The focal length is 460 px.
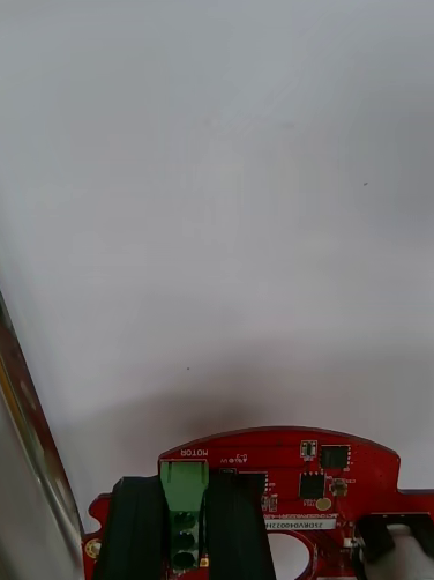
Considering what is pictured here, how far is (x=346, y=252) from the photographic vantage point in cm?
11.9

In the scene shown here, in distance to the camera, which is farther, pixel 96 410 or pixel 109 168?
pixel 96 410

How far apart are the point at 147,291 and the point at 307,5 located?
0.076 meters

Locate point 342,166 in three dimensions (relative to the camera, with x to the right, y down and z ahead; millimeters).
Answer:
(30, -30, 111)

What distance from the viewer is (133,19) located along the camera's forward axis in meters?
0.094

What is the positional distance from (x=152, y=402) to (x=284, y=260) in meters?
0.055

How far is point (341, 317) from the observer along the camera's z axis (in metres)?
0.127

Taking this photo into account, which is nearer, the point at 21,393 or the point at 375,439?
the point at 21,393

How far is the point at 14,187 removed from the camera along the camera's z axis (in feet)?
0.343

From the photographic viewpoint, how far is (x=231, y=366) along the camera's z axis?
0.425ft

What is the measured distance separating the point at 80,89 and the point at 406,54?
0.242 ft

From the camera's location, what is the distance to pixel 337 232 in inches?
4.61

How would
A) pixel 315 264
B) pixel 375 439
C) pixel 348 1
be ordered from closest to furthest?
1. pixel 348 1
2. pixel 315 264
3. pixel 375 439

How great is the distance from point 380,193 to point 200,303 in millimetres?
53

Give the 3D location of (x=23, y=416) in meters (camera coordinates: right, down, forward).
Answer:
(-0.054, 0.035, 0.125)

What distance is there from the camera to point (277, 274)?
0.120 m

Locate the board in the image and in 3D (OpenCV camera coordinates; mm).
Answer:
(317,473), at (24, 44, 112)

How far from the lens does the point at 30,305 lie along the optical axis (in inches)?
4.58
